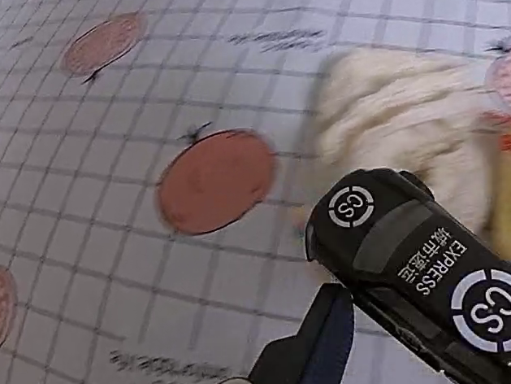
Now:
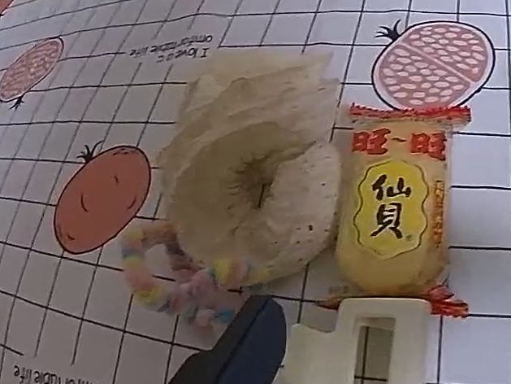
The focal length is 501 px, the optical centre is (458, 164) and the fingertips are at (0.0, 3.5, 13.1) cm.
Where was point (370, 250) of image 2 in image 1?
out of view
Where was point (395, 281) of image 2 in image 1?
out of view
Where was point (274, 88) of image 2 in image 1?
[435, 88]
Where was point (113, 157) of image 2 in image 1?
[226, 140]
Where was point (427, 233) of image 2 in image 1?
out of view
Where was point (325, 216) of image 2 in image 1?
[481, 204]
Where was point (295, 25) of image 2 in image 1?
[406, 30]
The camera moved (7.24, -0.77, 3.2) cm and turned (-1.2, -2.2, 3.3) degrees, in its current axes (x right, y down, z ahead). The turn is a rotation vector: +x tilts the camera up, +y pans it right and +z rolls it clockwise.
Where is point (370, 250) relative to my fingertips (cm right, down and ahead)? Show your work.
Same point in image 1: out of view, so can't triangulate
Depth by eye ≈ 17.8 cm
Right of the camera = (x − centre x) × depth ÷ focal length = (370 − 458) × 17.8 ÷ 501 = -3.1 cm
Down from the camera = (y − centre y) × depth ÷ focal length = (250 − 164) × 17.8 ÷ 501 = 3.1 cm
Offset = (right, down, depth) − fingertips = (-3.1, 3.1, 17.8) − (0.0, 3.5, 13.1) = (-3.1, -0.4, 4.7) cm
Is that point where the fingertips would close? no
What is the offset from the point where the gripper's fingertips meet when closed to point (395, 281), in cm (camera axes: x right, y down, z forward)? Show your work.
Same point in image 1: out of view, so can't triangulate
Depth by eye ≈ 17.4 cm
Right of the camera = (x − centre x) × depth ÷ focal length = (395 − 458) × 17.4 ÷ 501 = -2.2 cm
Down from the camera = (y − centre y) × depth ÷ focal length = (281 − 164) × 17.4 ÷ 501 = 4.1 cm
Offset = (right, down, depth) − fingertips = (-2.2, 4.1, 17.4) − (0.0, 3.5, 13.1) = (-2.2, 0.6, 4.3) cm
Is that point where the fingertips would close? no
